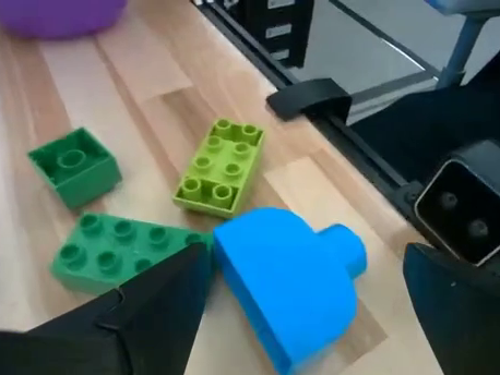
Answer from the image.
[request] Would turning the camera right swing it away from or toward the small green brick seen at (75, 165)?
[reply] away from
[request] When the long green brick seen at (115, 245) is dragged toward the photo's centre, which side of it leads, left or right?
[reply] right
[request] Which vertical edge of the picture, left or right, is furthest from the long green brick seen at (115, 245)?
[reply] right
